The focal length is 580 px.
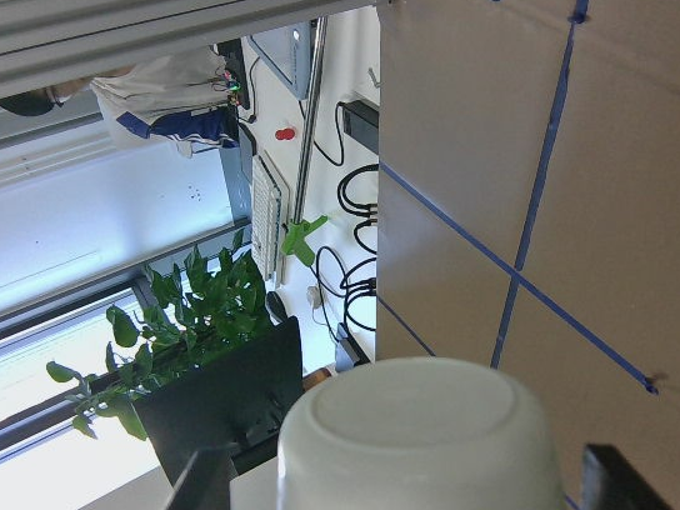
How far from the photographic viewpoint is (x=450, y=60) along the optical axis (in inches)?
21.05

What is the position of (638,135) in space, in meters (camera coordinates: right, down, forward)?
(0.208, -0.083, 0.398)

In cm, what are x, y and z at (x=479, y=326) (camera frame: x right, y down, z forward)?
(16.2, 8.4, 67.2)

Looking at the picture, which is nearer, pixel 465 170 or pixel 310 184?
pixel 465 170

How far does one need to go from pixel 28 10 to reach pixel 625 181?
0.443 metres

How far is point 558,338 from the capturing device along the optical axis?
1.826ft

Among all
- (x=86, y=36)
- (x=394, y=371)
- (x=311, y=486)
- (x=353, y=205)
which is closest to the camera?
(x=311, y=486)

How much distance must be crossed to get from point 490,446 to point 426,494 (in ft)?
0.059

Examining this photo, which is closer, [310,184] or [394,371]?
[394,371]

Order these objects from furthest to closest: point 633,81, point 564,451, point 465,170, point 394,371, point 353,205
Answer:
point 353,205 > point 564,451 > point 465,170 > point 633,81 > point 394,371

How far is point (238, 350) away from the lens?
1.040 m

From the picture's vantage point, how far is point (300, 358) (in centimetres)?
116.9

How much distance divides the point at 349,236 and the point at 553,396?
53.2 cm

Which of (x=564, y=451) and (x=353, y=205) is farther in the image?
(x=353, y=205)

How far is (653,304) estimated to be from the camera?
442mm

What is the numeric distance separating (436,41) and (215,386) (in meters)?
0.746

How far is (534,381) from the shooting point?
2.034 feet

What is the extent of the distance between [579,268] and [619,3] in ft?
0.712

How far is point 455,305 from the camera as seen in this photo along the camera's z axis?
0.698m

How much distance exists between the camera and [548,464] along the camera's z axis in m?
0.128

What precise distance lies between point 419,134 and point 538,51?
0.195 meters

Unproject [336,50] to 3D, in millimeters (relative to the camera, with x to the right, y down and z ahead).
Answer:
(-5, -298, 846)

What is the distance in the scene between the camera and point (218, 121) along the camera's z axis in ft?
5.468
